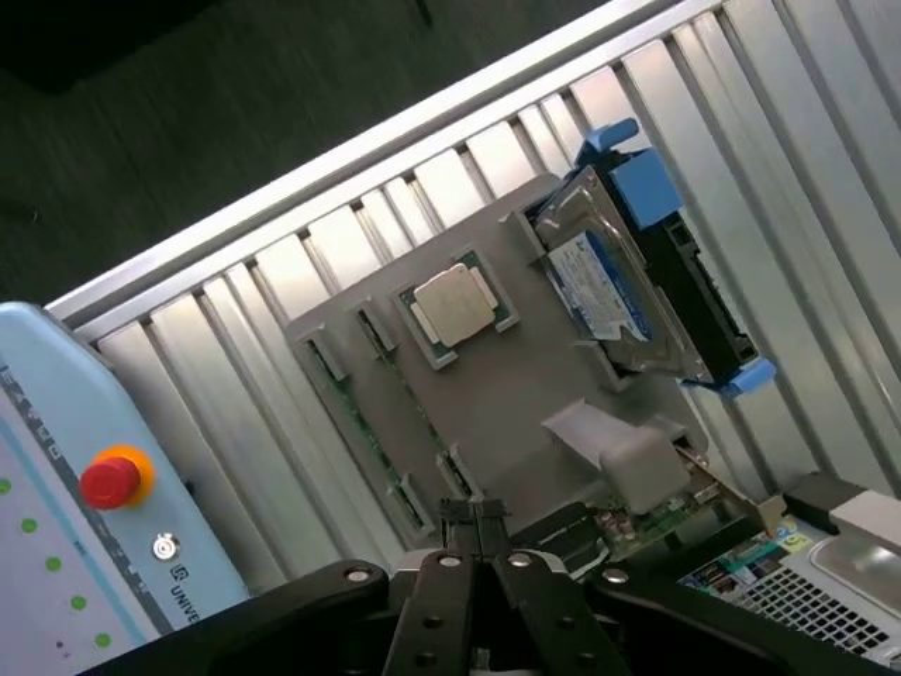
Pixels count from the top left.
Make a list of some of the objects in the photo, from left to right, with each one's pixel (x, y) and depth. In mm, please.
- light blue control box: [82, 586]; 336 mm
- green circuit board: [342, 389]; 352 mm
- CPU processor: [461, 300]; 351 mm
- green circuit board: [625, 534]; 305 mm

